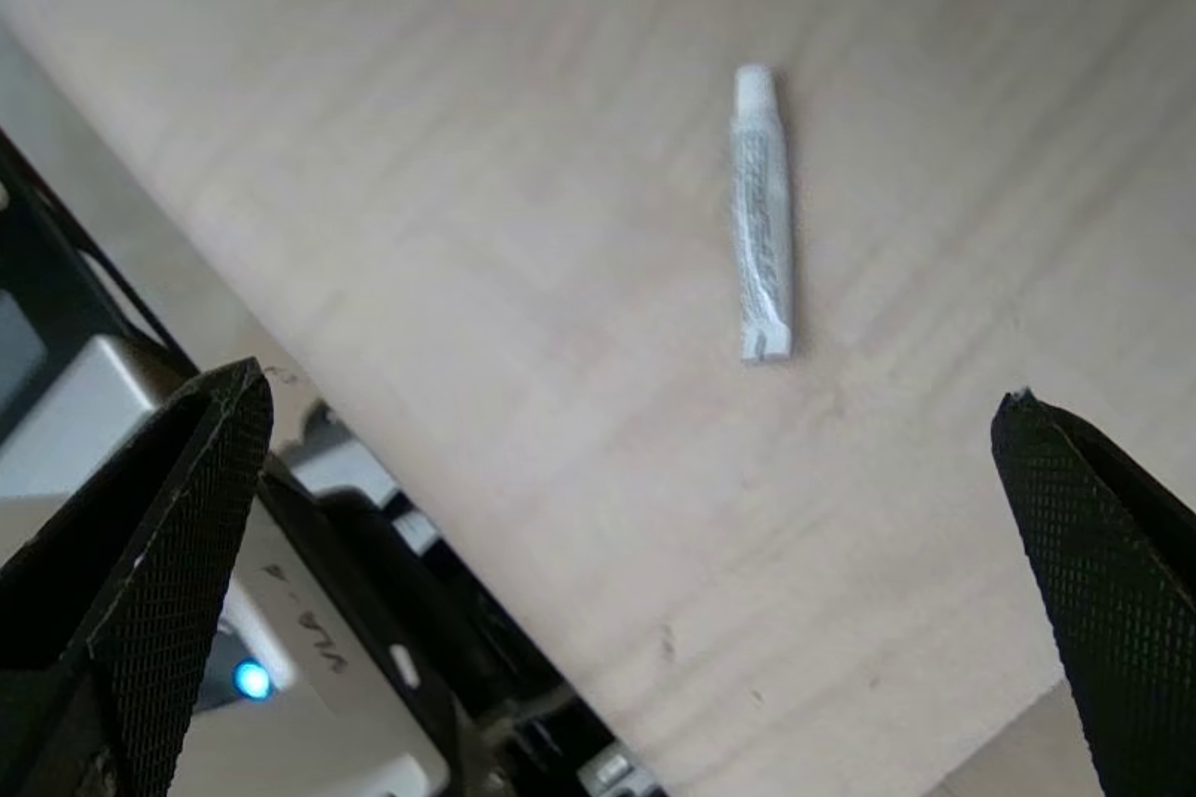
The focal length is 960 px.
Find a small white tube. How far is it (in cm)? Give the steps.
Location: (759, 147)
Opposite edges: (753, 65), (769, 361)
Apparent span = sqrt((769 - 753)^2 + (361 - 65)^2) = 296 px
Actual span: about 7.6 cm
Depth = focal length * actual span / apparent span = 960 * 7.6 / 296 = 24.6 cm
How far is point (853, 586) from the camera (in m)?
0.24
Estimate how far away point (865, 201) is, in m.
0.24
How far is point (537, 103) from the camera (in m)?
0.27
